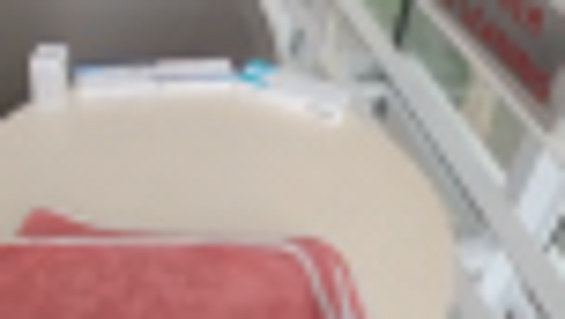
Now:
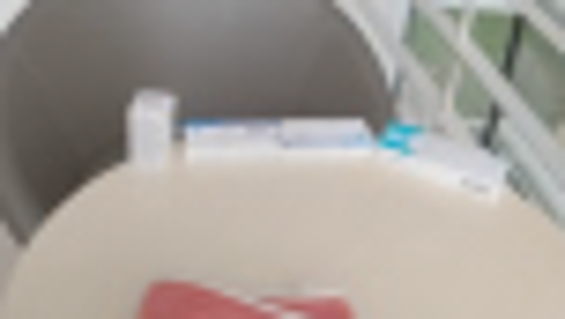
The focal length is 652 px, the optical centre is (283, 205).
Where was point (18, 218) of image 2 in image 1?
out of view
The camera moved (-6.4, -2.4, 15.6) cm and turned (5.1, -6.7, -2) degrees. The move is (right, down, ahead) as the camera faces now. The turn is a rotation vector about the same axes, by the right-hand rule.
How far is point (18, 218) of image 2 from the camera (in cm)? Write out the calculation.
In image 1: out of view, so can't triangulate
Estimated depth ≈ 99.3 cm
